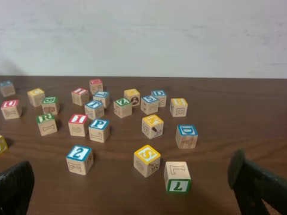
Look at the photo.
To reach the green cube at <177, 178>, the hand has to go right.
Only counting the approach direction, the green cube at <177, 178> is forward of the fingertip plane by 11.8 cm.
